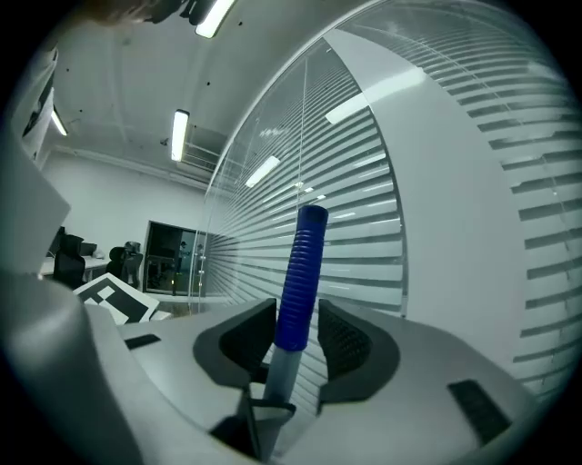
pixel (198,158) vs pixel (215,216) depth delta:
1594 mm
direct distance pixel (320,172)–pixel (198,158):
3533 mm
nearer of pixel (361,221) and pixel (182,172):
pixel (361,221)
closer to viewer pixel (187,216) vs pixel (406,153):
pixel (406,153)
depth to pixel (320,172):
241 mm
distance pixel (406,153) to pixel (361,221):
96 mm
